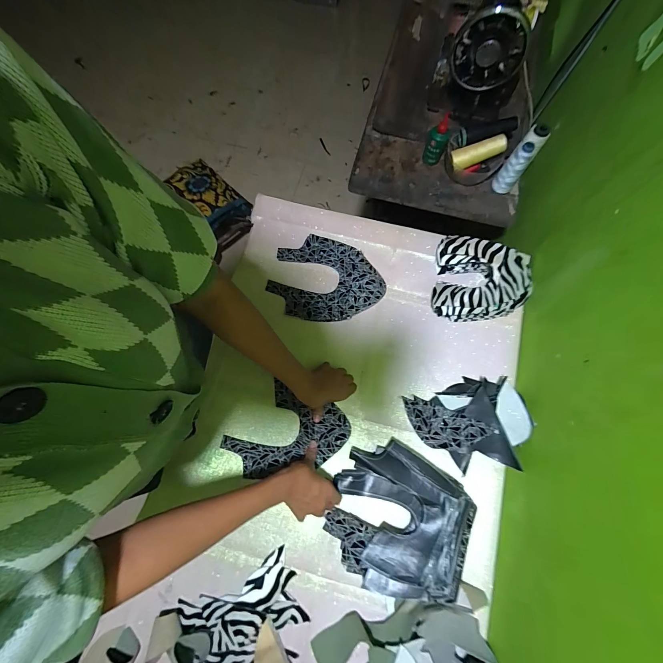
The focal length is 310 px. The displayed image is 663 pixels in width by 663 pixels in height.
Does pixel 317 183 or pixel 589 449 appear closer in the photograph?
pixel 589 449

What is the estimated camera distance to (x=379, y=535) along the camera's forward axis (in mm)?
501

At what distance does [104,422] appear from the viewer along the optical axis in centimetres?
21.7

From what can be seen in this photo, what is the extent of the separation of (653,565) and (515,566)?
186 millimetres

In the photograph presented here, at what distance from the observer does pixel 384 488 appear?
52.7 cm

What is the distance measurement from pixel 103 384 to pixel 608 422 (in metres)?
0.529

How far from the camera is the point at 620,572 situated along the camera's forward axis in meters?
0.357

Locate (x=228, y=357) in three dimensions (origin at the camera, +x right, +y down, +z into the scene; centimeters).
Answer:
(-20.2, 5.0, 60.4)

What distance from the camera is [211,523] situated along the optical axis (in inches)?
13.80

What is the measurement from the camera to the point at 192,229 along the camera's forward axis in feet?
0.930

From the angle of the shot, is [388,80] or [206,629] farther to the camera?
[388,80]

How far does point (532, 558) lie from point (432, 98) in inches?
38.59

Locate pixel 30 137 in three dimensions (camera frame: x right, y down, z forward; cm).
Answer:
(-15.2, -9.8, 15.6)

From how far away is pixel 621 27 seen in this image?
61.6 cm

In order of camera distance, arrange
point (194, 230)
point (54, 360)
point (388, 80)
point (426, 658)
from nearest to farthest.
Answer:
point (54, 360), point (194, 230), point (426, 658), point (388, 80)

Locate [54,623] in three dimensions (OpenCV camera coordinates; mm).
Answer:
(-198, 209, 222)

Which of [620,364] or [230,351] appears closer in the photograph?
[620,364]

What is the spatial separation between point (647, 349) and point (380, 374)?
1.221 ft

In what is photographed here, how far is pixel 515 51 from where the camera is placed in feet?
2.028

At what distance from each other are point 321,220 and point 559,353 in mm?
525

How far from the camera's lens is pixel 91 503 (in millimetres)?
218

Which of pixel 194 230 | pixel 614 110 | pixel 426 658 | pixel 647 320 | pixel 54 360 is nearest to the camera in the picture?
pixel 54 360

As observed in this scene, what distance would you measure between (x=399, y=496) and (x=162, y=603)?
0.430m
